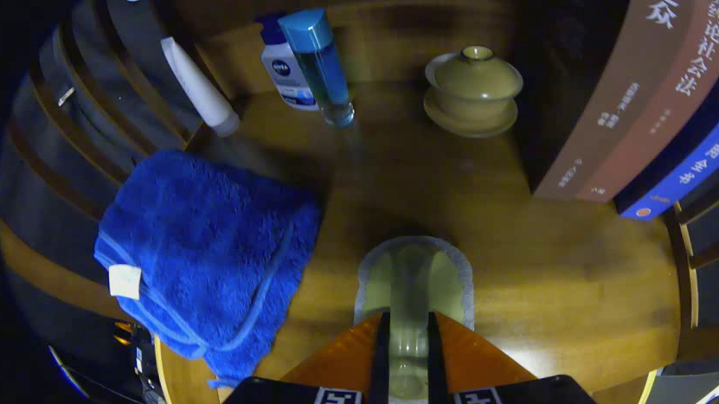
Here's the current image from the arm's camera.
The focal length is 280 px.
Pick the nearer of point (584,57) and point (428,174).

point (584,57)

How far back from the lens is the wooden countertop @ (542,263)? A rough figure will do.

about 166 mm

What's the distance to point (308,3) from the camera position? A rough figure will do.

about 203 mm

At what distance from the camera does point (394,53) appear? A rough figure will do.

about 252 mm

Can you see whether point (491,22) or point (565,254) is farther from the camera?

point (491,22)

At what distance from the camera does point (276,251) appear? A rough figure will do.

about 178 mm

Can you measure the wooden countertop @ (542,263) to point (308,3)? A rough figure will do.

about 329 mm

